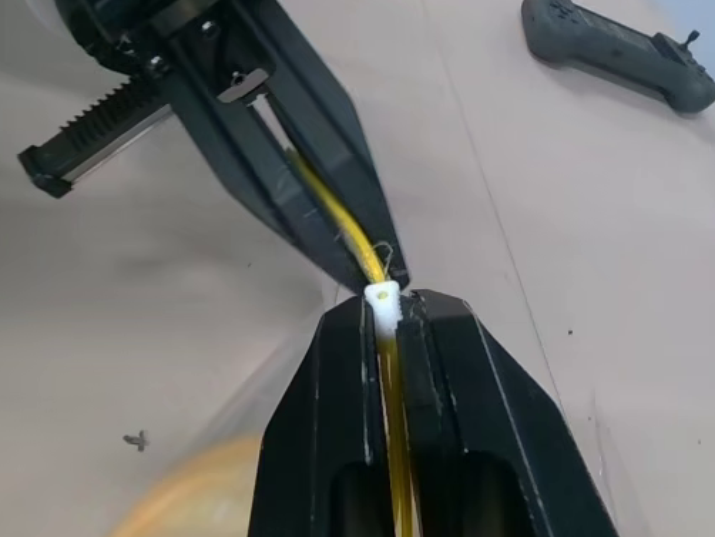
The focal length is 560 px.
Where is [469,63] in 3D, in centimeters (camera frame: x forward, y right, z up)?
(44.4, 8.9, 16.2)

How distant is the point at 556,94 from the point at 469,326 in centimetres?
45.8

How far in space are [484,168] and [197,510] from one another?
285mm

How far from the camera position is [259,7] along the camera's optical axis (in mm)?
128

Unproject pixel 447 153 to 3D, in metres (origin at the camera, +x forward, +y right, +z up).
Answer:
(0.364, 0.059, 0.075)

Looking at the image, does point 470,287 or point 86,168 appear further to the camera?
point 470,287

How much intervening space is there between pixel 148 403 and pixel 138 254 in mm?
65

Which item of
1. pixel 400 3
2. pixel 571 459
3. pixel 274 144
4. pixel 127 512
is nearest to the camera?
pixel 571 459

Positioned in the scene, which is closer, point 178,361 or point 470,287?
point 178,361

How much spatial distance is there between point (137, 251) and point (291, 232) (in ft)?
0.440

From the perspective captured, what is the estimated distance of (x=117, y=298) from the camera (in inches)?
8.70

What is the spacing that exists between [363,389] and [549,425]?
2.2 centimetres

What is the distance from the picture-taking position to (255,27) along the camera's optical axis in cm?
12.7

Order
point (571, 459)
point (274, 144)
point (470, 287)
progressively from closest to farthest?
1. point (571, 459)
2. point (274, 144)
3. point (470, 287)

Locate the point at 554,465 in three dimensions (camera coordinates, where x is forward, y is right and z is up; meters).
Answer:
(0.062, 0.022, -0.022)

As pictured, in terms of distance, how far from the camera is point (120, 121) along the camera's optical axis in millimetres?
143

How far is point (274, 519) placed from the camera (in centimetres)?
6.0

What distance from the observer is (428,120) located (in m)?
0.375

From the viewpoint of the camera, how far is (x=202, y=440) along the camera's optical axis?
207mm

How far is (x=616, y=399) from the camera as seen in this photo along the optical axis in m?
0.312

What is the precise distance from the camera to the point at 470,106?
409 mm

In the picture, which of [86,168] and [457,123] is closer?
[86,168]

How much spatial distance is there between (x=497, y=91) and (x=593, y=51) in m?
0.110
